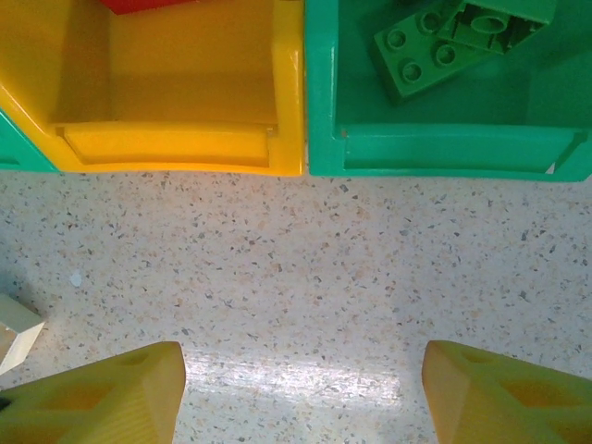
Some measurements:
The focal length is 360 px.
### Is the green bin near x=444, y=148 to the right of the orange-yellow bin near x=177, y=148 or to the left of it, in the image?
right

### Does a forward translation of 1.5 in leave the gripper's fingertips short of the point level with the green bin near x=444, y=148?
yes

